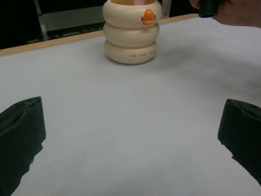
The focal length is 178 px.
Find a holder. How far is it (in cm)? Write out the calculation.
Position in the image: (131, 33)
Edge pixels: (104, 32), (159, 32)
Size in the image = 159 - 104 = 55 px
Physical size ≈ 9.7 cm
Depth = focal length × physical size / size in the image = 178 × 9.7 / 55 = 31.4 cm
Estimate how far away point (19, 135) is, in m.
0.068
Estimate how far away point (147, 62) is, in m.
0.335
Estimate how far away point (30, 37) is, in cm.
156.1
